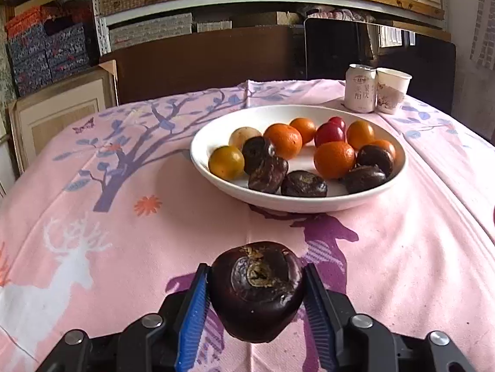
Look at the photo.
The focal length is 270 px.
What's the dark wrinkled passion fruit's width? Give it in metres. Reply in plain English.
The real width of the dark wrinkled passion fruit is roughly 0.040 m.
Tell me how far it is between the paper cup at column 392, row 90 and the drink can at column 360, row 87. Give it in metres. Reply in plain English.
The direct distance between the paper cup and the drink can works out to 0.066 m.
